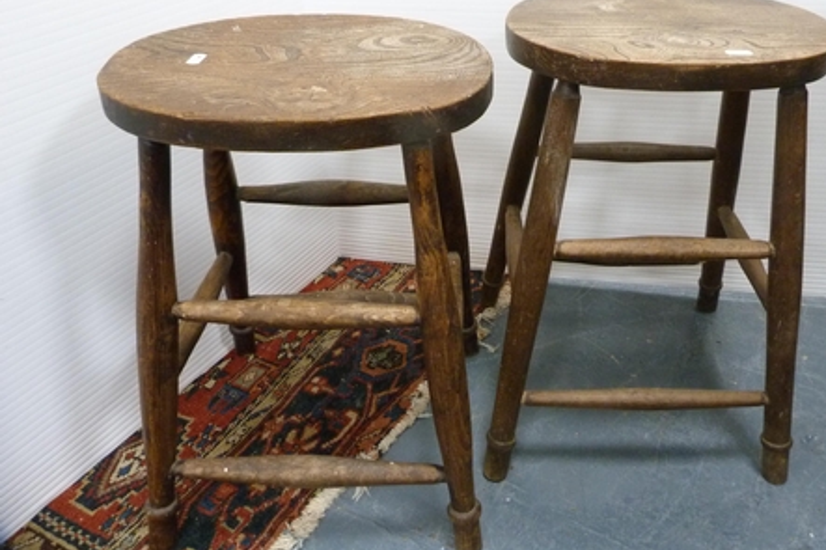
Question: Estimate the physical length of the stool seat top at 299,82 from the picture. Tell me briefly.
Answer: 36 cm or so.

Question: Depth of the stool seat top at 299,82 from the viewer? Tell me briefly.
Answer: The depth is 103 cm.

